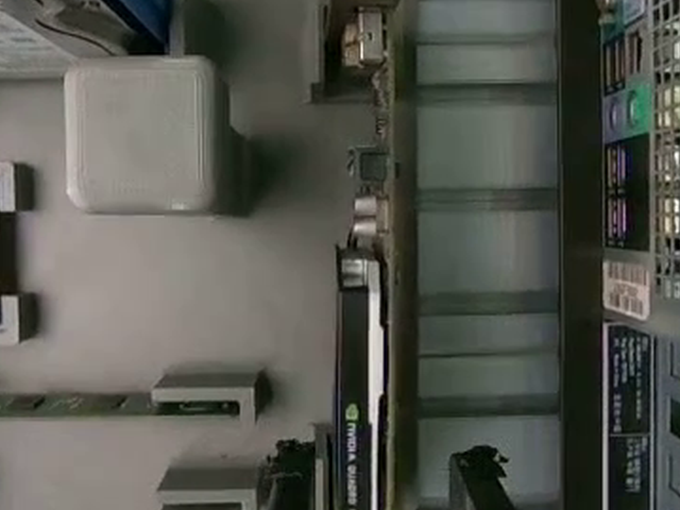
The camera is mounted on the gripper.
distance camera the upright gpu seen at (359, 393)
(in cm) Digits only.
20.5

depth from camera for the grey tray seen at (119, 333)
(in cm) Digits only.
28.0

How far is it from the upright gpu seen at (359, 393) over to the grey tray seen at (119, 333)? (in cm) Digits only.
11.6

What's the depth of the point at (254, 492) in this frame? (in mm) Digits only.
262

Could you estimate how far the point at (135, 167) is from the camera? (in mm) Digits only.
136

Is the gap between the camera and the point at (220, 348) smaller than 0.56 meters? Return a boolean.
True

